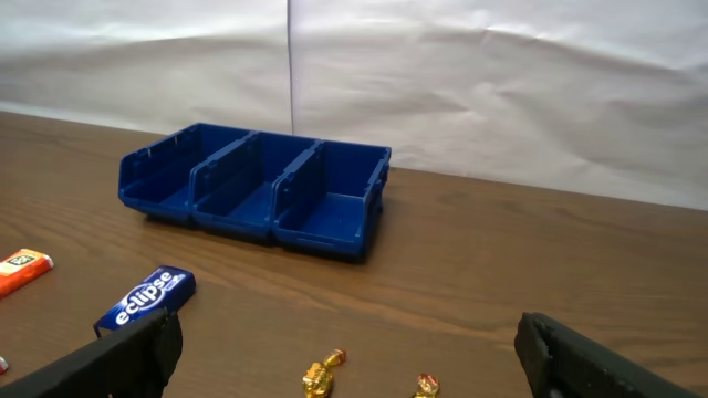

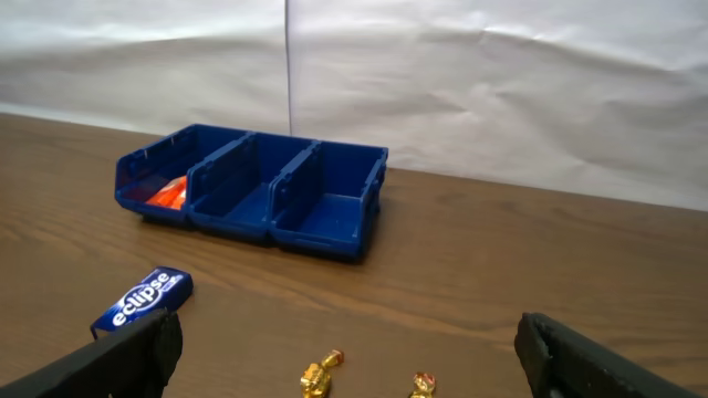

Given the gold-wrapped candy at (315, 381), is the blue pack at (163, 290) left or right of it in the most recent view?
left
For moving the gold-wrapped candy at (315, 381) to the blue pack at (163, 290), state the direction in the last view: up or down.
up
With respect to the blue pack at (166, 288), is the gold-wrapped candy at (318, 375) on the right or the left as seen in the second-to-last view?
right
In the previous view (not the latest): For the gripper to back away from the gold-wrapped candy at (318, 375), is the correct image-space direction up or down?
up
